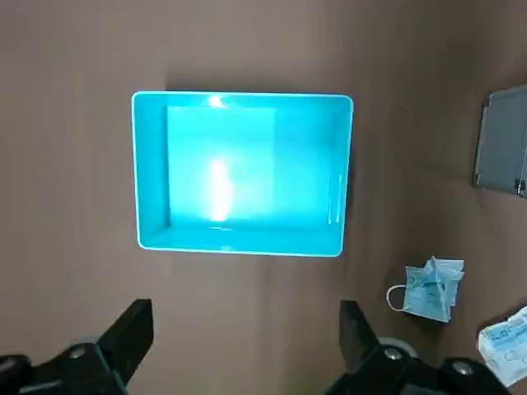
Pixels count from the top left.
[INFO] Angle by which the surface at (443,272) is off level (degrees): 20
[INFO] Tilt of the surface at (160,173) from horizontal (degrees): 82
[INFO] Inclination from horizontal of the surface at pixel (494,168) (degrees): 89
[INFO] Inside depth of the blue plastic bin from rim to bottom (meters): 0.098
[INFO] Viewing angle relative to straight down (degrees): 10
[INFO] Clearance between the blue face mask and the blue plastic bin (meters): 0.158
